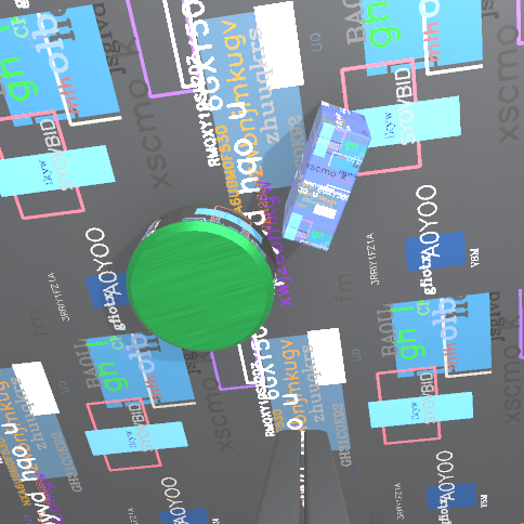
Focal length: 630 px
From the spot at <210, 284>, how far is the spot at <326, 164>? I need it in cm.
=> 9.9
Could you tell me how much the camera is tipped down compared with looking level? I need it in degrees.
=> 63
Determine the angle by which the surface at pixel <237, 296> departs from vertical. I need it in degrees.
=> 90
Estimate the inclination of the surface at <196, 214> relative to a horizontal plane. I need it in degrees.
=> 90
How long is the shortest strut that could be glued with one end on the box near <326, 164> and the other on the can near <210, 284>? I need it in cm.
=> 2.0
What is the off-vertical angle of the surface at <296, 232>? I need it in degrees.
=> 90
